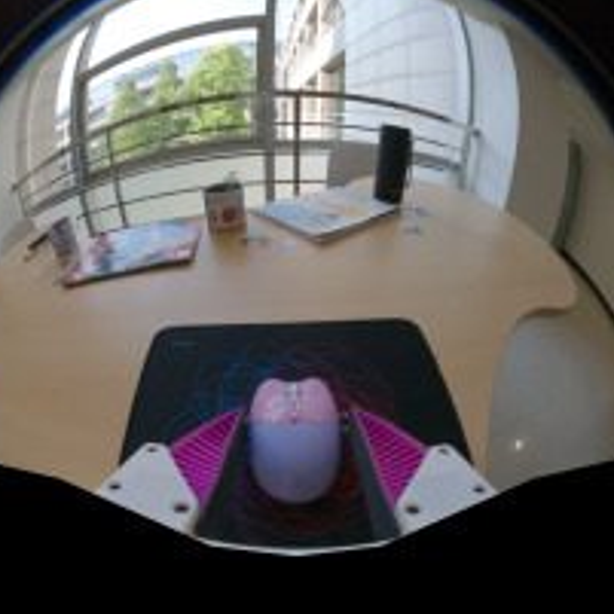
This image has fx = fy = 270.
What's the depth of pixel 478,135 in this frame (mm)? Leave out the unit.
1388

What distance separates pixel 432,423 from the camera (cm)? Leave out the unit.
20.1

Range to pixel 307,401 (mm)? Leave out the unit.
178

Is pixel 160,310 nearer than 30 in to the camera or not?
Yep

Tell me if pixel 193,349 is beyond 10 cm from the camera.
Yep

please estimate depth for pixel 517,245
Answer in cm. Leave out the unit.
55.3

